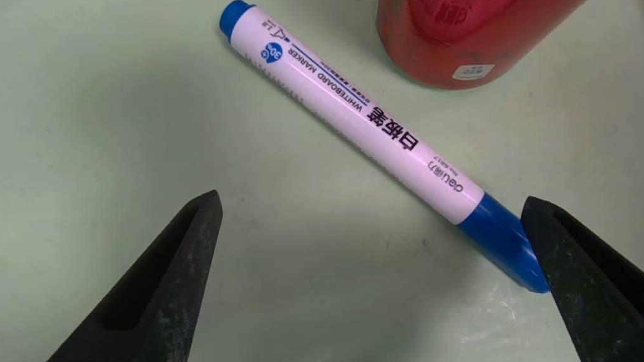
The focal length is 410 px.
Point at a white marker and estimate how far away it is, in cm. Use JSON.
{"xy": [365, 124], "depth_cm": 13.4}
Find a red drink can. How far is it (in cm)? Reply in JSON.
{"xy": [459, 29], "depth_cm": 10.3}
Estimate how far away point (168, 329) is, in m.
0.082
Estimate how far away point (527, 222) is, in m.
0.121
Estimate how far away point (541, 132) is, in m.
0.148
